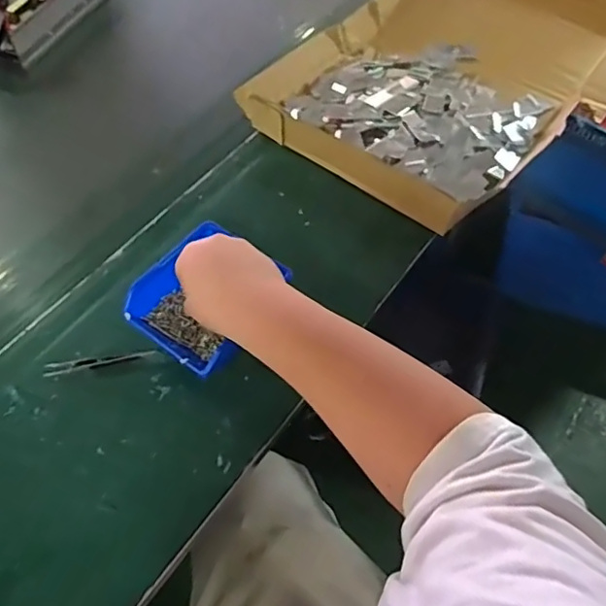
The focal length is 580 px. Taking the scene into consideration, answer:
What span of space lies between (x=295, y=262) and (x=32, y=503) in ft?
1.18

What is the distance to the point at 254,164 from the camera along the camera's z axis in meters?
0.76

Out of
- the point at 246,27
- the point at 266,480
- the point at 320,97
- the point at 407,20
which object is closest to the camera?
the point at 266,480

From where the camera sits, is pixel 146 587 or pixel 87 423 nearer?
pixel 146 587

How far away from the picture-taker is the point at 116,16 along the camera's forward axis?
40.89 inches

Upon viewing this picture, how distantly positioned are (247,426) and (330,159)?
1.230 feet

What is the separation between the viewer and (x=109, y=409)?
0.57 m

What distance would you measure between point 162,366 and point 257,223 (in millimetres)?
215

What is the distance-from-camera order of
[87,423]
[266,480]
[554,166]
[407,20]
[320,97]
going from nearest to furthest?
[87,423], [266,480], [320,97], [407,20], [554,166]

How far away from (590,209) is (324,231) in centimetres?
95.0

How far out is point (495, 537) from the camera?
299 millimetres

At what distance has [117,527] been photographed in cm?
50.7

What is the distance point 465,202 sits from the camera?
0.67 metres

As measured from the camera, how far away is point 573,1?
34.45 inches

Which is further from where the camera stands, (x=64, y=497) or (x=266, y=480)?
(x=266, y=480)

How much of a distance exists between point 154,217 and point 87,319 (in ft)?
0.53

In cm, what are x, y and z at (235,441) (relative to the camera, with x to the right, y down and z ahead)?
(-6.3, 13.0, 54.7)

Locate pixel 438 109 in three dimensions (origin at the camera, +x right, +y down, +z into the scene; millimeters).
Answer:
(179, -257, 773)

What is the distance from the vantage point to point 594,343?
143.6 centimetres

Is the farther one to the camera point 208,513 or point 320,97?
point 320,97

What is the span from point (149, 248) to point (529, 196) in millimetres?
1110

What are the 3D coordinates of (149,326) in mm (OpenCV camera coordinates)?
(-155, 24, 589)

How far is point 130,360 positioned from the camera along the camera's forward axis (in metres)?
0.59
